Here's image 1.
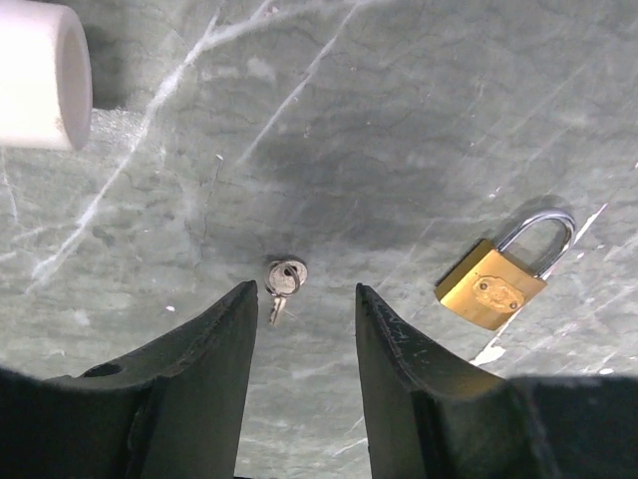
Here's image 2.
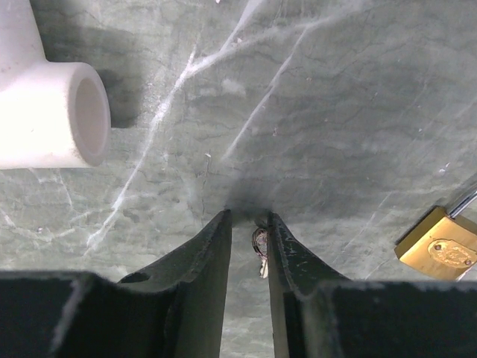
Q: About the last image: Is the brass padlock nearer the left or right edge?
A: right
